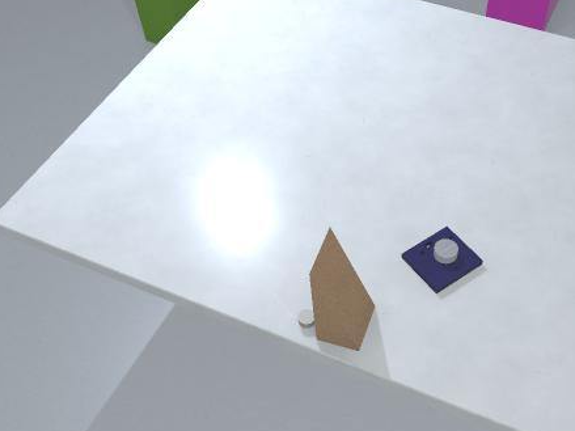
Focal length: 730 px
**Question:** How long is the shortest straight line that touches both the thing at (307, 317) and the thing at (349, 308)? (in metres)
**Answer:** approximately 0.01 m

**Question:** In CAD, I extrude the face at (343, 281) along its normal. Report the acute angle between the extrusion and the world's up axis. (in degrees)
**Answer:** approximately 69°

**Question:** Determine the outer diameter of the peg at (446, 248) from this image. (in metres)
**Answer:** approximately 0.04 m

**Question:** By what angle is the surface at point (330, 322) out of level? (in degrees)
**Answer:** approximately 90°

